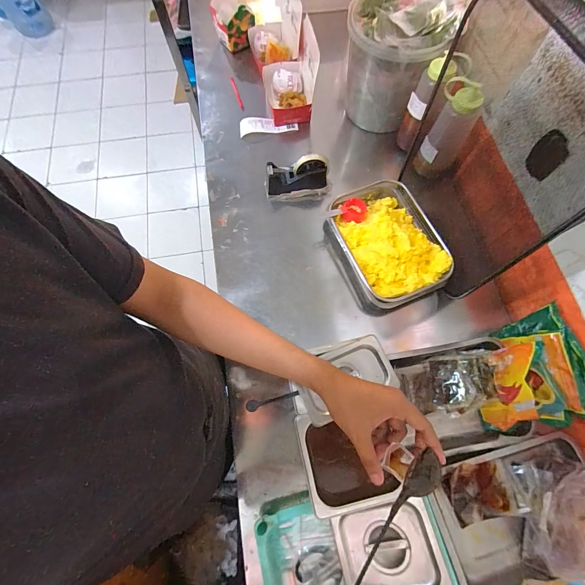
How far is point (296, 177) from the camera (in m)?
0.745
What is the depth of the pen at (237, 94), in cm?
94.2
